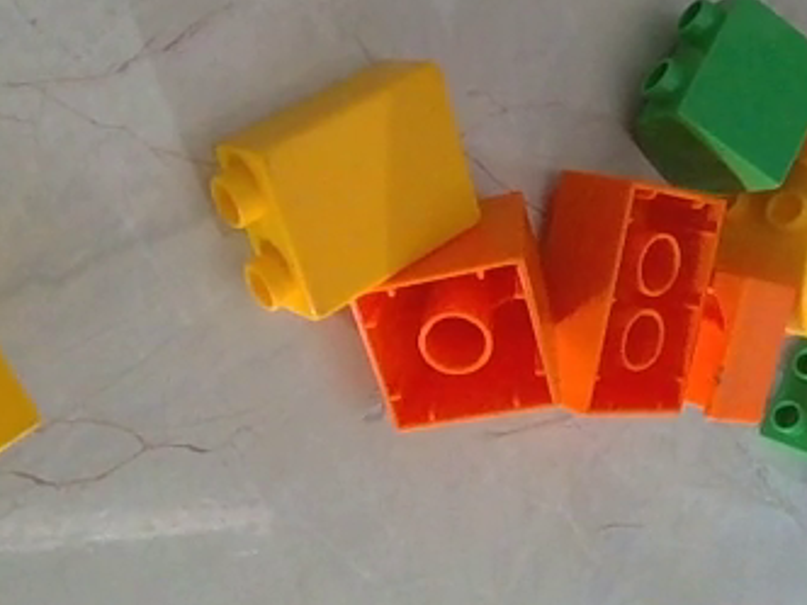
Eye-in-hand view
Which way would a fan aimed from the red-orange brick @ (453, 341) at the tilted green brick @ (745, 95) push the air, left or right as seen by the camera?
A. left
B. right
B
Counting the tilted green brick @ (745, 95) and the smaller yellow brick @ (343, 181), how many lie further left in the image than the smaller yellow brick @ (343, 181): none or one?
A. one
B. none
B
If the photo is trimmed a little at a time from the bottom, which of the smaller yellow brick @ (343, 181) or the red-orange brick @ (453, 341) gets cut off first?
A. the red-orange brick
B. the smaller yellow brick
A
